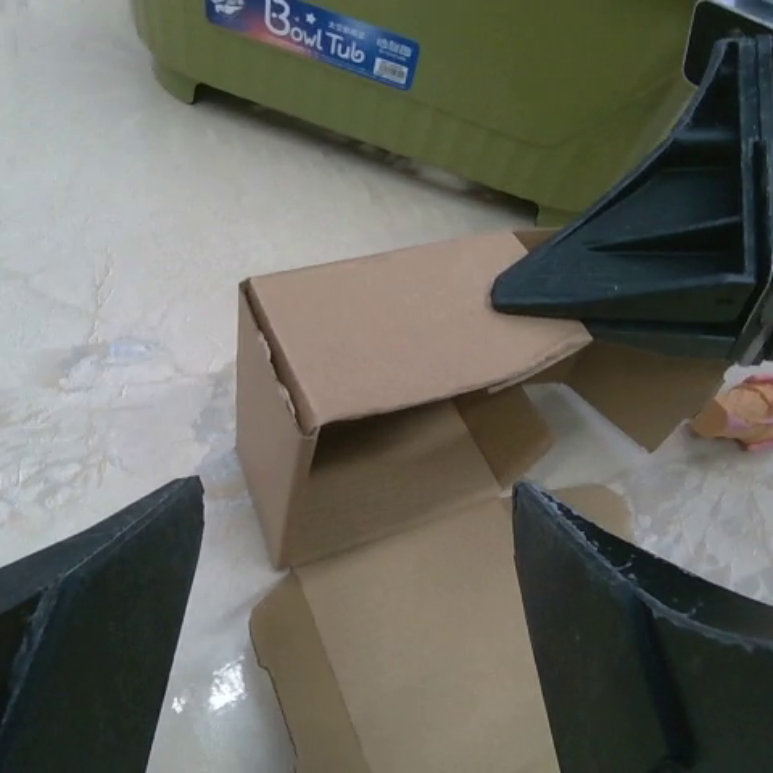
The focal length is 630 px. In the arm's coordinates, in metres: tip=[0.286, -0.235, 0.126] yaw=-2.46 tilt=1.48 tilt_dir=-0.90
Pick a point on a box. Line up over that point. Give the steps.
Box: pixel (342, 479)
Where the gripper would land: (310, 632)
Gap right in the picture ≈ 0.009 m
Gap up in the picture ≈ 0.064 m
Picture right, in the arm's axes = (cos(yaw), sin(yaw)) = (cos(-2.46), sin(-2.46)) = (-0.777, -0.630)
Picture up, in the arm's axes = (-sin(yaw), cos(yaw)) = (0.630, -0.777)
Move = gap right · picture right + gap up · picture up = 0.009 · (-0.777, -0.630) + 0.064 · (0.630, -0.777) = (0.033, -0.055) m
Target = tip + move = (0.286, -0.235) + (0.033, -0.055) = (0.319, -0.290) m
Length of the move = √(0.033² + (-0.055)²) = 0.064 m
Lined up already (within 0.02 m)? 0.064 ≥ 0.02, so no
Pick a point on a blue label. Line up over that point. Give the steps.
Blue label: pixel (356, 47)
Where the gripper would land: (310, 632)
Gap right in the picture ≈ -0.004 m
Gap up in the picture ≈ 0.278 m
Picture right, in the arm's axes = (cos(yaw), sin(yaw)) = (cos(-2.46), sin(-2.46)) = (-0.777, -0.630)
Picture up, in the arm's axes = (-sin(yaw), cos(yaw)) = (0.630, -0.777)
Move = gap right · picture right + gap up · picture up = -0.004 · (-0.777, -0.630) + 0.278 · (0.630, -0.777) = (0.178, -0.213) m
Target = tip + move = (0.286, -0.235) + (0.178, -0.213) = (0.464, -0.448) m
Length of the move = √(0.178² + (-0.213)²) = 0.278 m
Lined up already (within 0.02 m)? 0.278 ≥ 0.02, so no
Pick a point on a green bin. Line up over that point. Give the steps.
Green bin: pixel (535, 100)
Where the gripper would land: (310, 632)
Gap right in the picture ≈ 0.092 m
Gap up in the picture ≈ 0.251 m
Picture right, in the arm's axes = (cos(yaw), sin(yaw)) = (cos(-2.46), sin(-2.46)) = (-0.777, -0.630)
Picture up, in the arm's axes = (-sin(yaw), cos(yaw)) = (0.630, -0.777)
Move = gap right · picture right + gap up · picture up = 0.092 · (-0.777, -0.630) + 0.251 · (0.630, -0.777) = (0.087, -0.253) m
Target = tip + move = (0.286, -0.235) + (0.087, -0.253) = (0.373, -0.488) m
Length of the move = √(0.087² + (-0.253)²) = 0.268 m
Lined up already (within 0.02 m)? 0.268 ≥ 0.02, so no
